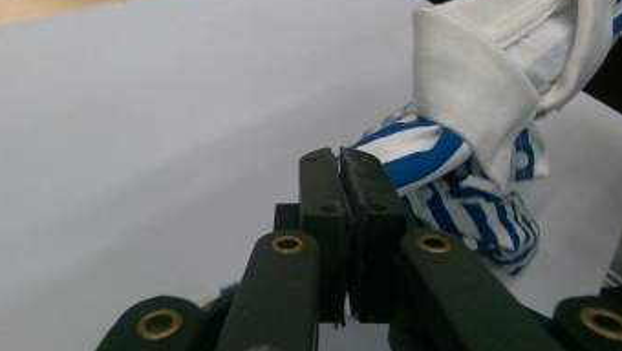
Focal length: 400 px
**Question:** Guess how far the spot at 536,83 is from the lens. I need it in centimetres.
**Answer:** Around 19.4 cm

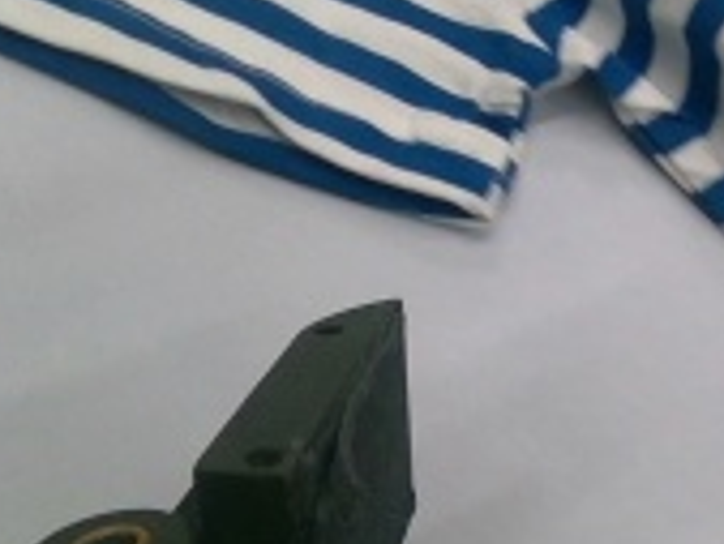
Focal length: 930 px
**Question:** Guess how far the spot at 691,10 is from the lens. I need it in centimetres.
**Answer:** Around 18.8 cm

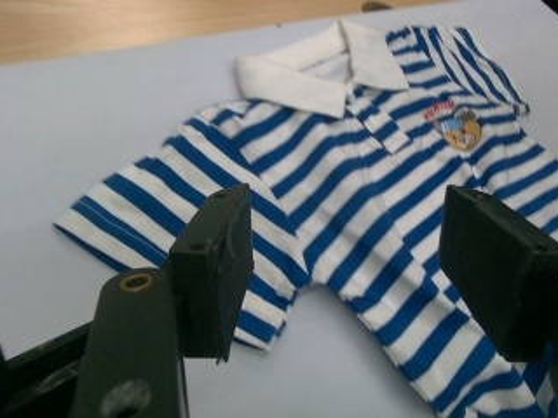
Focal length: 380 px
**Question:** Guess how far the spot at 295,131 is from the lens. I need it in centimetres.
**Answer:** Around 23.9 cm

